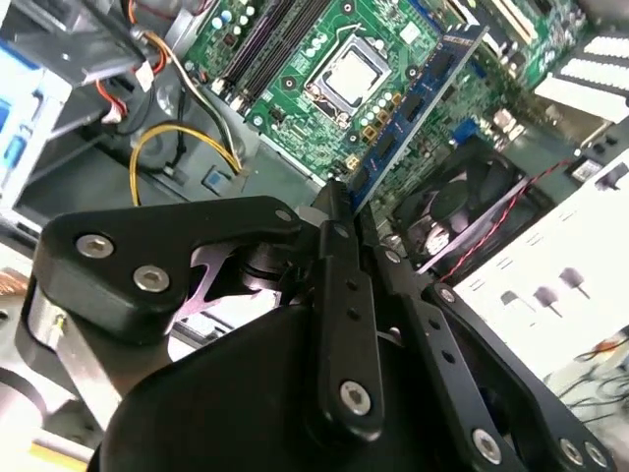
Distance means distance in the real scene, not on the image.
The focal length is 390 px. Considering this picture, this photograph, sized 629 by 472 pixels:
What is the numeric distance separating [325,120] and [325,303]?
0.961 ft

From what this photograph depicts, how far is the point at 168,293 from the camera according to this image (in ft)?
0.235

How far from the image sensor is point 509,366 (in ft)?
0.312

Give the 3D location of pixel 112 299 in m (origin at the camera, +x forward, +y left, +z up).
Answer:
(0.066, 0.035, -0.011)

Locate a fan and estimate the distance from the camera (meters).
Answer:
(462,197), 0.275 meters

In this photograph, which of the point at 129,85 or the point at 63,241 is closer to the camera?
the point at 63,241

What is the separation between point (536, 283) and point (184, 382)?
0.482 metres

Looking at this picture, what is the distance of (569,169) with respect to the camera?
0.764ft

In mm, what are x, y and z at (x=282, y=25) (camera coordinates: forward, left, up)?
(309, 25, 167)

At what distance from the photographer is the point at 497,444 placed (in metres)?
0.067

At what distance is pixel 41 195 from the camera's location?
0.931 feet

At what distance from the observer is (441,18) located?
0.279 meters

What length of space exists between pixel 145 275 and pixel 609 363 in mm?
2123

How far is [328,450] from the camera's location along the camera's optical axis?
0.061 metres

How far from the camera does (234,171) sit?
361mm

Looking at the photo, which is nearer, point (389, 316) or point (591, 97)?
point (389, 316)

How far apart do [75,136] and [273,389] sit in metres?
0.306

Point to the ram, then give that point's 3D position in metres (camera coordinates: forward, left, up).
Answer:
(413, 103), at (0.145, -0.037, 0.048)

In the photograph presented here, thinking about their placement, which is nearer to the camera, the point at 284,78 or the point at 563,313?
the point at 284,78
